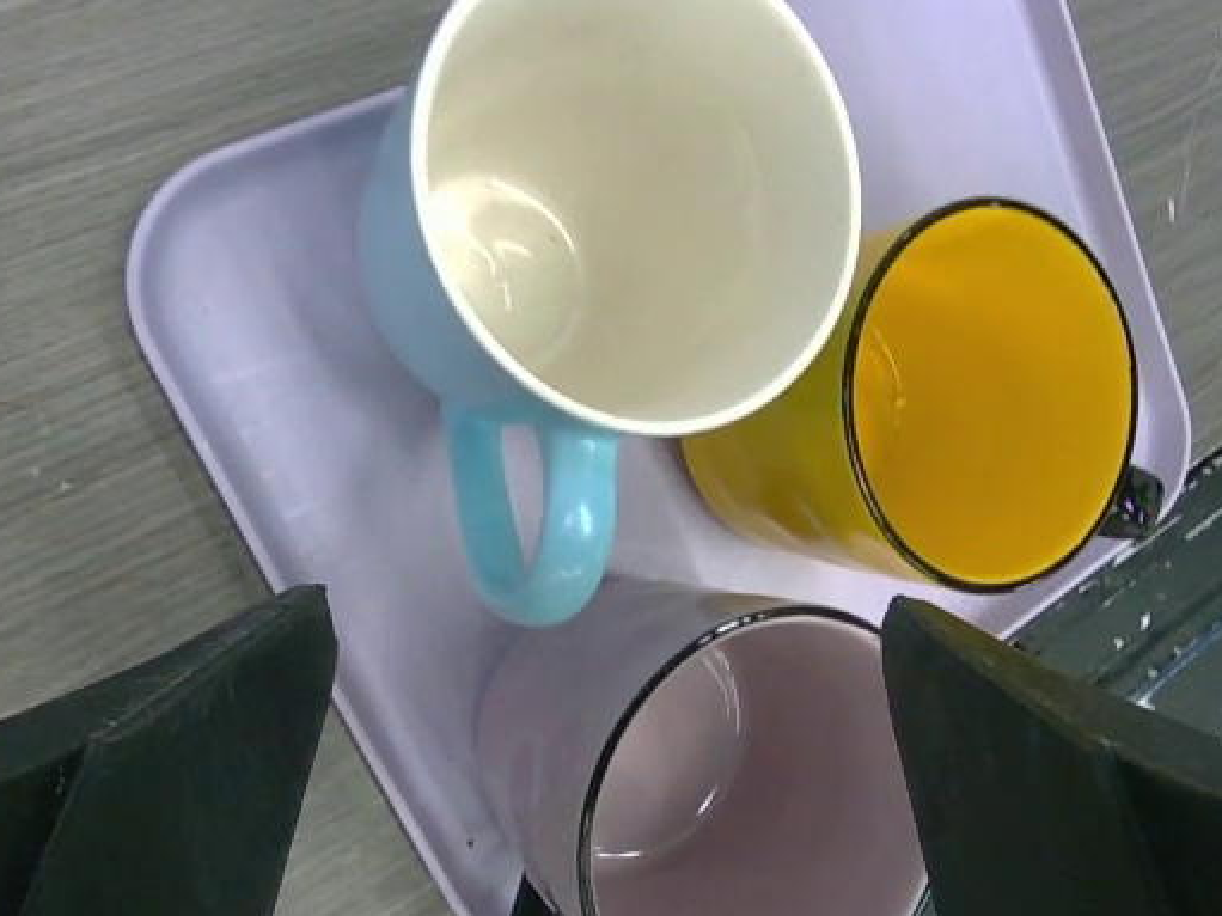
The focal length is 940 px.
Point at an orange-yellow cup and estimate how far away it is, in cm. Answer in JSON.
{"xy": [950, 448], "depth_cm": 27.0}
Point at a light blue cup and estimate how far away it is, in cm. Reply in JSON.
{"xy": [611, 211], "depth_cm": 22.0}
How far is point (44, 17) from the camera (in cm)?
20.5
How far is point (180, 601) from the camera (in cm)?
22.1
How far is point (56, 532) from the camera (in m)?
0.210
